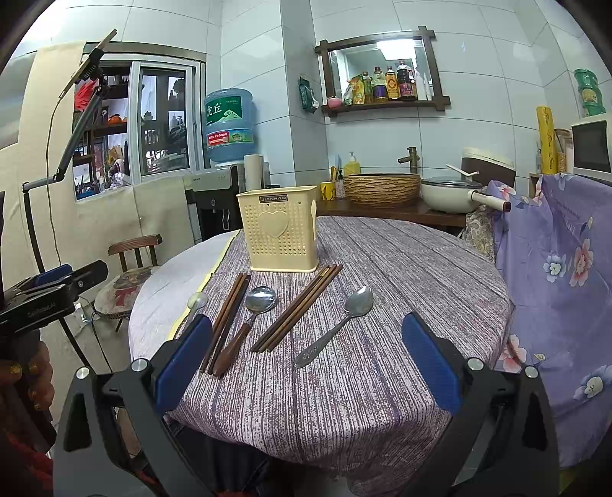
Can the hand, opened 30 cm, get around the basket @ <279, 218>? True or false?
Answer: True.
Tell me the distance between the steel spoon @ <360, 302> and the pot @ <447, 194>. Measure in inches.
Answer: Around 27.5 in.
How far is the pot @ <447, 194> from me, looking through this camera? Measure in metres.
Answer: Its depth is about 0.750 m.
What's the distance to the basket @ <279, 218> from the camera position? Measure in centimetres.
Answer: The basket @ <279, 218> sits about 40.8 cm away.
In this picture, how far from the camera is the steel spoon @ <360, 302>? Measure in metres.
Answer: About 0.299 m.
